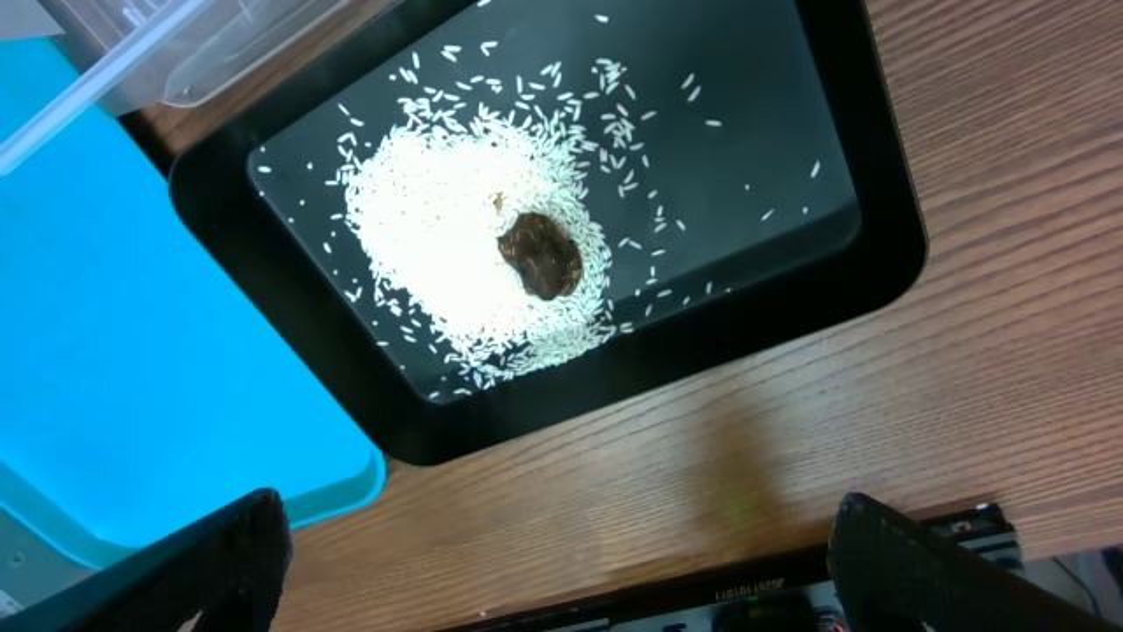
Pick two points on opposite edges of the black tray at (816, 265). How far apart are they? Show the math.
Real size ≈ 27.5 cm
Opposite edges: (248, 294), (879, 70)
Size in the image = √((879 − 248)² + (294 − 70)²) = 670 px
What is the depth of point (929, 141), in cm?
23.1
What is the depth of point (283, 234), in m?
0.283
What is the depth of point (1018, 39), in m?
0.210
